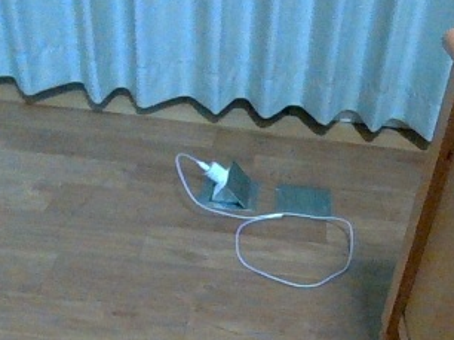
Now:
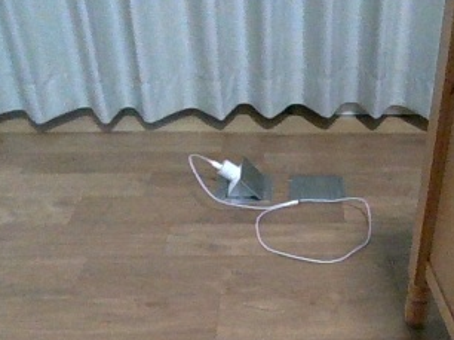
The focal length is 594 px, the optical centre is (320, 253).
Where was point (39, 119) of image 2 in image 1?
[28, 90]
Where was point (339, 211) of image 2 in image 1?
[322, 230]
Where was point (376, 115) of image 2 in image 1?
[373, 128]
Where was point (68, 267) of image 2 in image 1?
[39, 262]
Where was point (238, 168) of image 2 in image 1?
[225, 171]
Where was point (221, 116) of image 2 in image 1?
[216, 110]
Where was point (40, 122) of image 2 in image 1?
[29, 93]
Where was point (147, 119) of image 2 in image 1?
[140, 103]
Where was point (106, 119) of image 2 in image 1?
[97, 98]
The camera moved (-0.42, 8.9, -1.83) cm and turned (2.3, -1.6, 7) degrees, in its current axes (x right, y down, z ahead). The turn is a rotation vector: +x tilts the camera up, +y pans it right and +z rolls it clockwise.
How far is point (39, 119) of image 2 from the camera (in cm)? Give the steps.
Same point in image 1: (28, 90)
Lens distortion: small
With the camera's turn undone = (28, 90) rotated by (-2.3, 1.6, -7) degrees = (35, 152)
Disparity in y = 152 - 119 = 33 px
Pixels from centre = 152 - 253 = -101 px
Depth = (focal length · move down - pixels from centre · move ahead) / disparity = (594 · 8.9 - (-101) · (-1.83)) / 33 = (5286.6 - 184.83) / 33 = 5101.77 / 33 = 154.6 cm
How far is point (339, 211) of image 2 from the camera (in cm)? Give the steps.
Same point in image 1: (322, 230)
Lens distortion: small
With the camera's turn undone = (322, 230) rotated by (-2.3, 1.6, -7) degrees = (337, 253)
Disparity in y = 253 - 211 = 42 px
Pixels from centre = 253 - 253 = 0 px
Depth = (focal length · move down - pixels from centre · move ahead) / disparity = (594 · 8.9 - 0 · (-1.83)) / 42 = (5286.6 - 0) / 42 = 5286.6 / 42 = 125.9 cm
